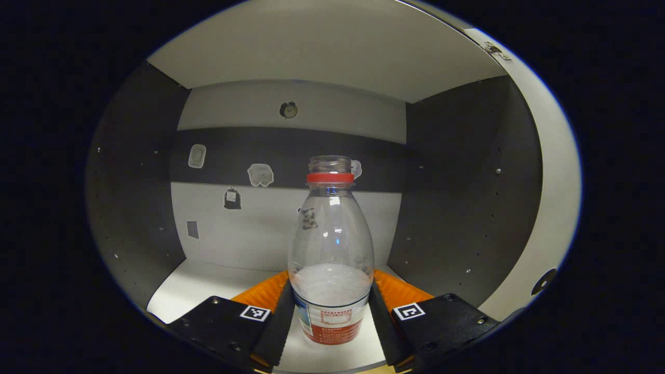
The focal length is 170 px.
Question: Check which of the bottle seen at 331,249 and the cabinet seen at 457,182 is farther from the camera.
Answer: The cabinet

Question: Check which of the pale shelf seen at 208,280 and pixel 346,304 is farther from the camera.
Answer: The pale shelf seen at 208,280

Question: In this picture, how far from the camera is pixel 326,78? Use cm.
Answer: 24.0 cm

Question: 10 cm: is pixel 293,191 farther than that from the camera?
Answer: Yes

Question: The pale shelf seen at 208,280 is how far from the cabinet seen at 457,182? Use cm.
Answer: 49.2 cm

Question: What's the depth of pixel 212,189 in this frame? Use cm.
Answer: 25.1 cm

